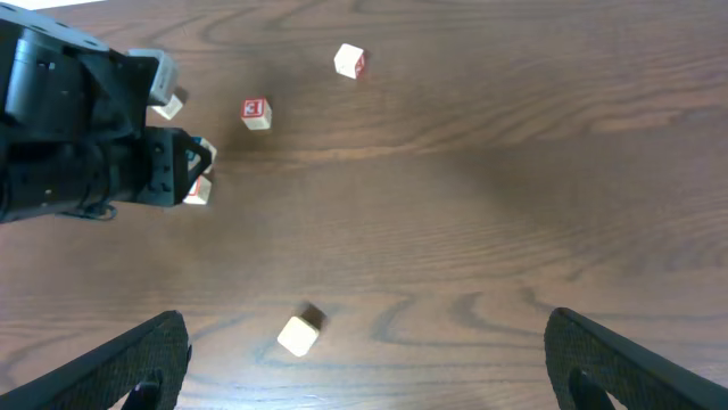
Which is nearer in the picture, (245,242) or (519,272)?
(519,272)

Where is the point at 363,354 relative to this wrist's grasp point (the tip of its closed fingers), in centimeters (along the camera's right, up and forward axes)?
(0.3, -13.2, 31.1)

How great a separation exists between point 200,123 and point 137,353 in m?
0.493

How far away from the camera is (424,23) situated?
541 millimetres

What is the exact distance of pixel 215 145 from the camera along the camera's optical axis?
1.651ft

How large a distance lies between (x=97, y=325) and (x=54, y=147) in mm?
298

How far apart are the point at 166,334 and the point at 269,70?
0.509 meters

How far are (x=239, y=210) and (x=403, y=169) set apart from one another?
0.215 metres

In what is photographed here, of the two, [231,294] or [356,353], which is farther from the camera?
[231,294]

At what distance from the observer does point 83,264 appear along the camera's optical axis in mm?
462

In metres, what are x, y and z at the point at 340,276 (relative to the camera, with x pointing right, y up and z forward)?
(-0.023, -0.086, 0.435)

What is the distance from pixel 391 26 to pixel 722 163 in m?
0.456

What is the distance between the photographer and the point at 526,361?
1.282ft

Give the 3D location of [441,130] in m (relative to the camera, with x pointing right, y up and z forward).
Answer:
(0.107, 0.095, 0.484)

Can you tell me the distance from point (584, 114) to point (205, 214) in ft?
1.659

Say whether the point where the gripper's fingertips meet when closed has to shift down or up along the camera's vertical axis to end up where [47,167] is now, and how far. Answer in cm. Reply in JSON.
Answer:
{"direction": "up", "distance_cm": 5.7}

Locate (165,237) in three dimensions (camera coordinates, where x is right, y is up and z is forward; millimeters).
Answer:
(-247, -43, 466)

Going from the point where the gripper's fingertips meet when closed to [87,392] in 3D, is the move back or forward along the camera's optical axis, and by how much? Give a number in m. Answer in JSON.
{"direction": "back", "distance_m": 0.029}

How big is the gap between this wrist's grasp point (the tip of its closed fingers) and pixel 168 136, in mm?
272

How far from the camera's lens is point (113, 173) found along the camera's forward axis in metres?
0.272

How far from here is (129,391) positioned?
0.252 ft

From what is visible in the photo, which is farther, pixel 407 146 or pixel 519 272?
pixel 407 146

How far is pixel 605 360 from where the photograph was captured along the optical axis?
0.070 meters

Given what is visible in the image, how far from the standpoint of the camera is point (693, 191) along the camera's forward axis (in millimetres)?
432

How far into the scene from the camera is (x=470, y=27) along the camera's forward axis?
0.532 m
